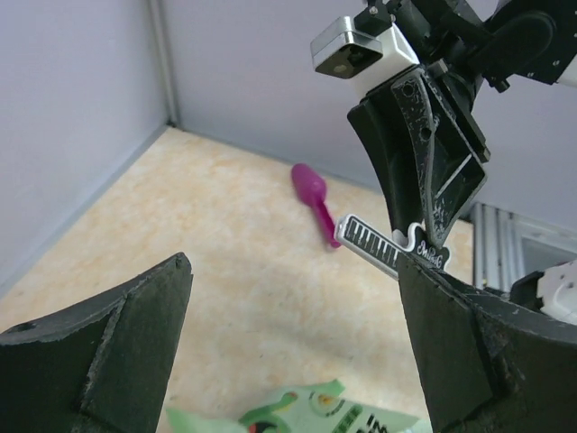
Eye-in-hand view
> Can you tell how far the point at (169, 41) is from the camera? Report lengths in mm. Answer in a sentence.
The depth of the point at (169, 41) is 718 mm.
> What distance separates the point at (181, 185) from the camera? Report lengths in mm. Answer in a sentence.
From where the picture was taken, the point at (181, 185) is about 705 mm away.
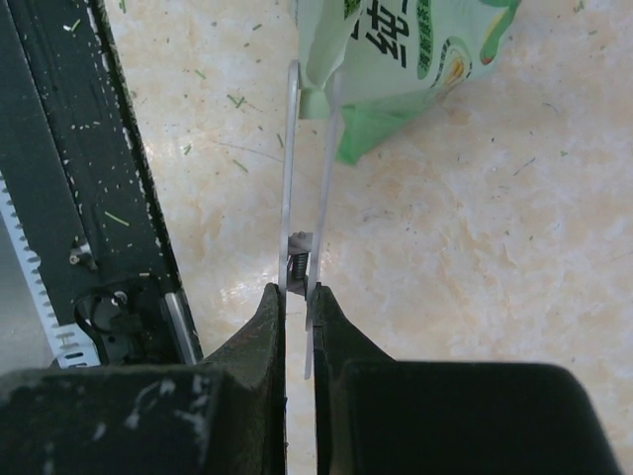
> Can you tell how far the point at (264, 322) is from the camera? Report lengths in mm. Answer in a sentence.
The depth of the point at (264, 322) is 104 mm.
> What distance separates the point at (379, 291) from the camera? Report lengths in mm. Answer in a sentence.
From where the picture was taken, the point at (379, 291) is about 368 mm away.
